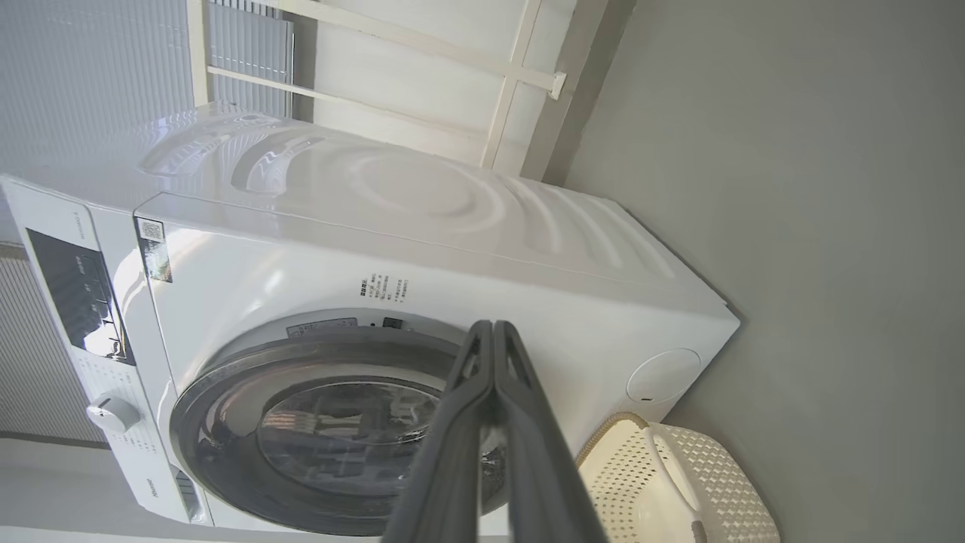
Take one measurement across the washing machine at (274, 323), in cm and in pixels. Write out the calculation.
Real size ≈ 81.6 cm
Edges: (87, 394), (606, 200)
Size in pixels = √((606 - 87)² + (394 - 200)²) = 554 px
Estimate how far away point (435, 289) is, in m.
0.375
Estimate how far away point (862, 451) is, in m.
0.321
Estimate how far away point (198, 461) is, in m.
0.416
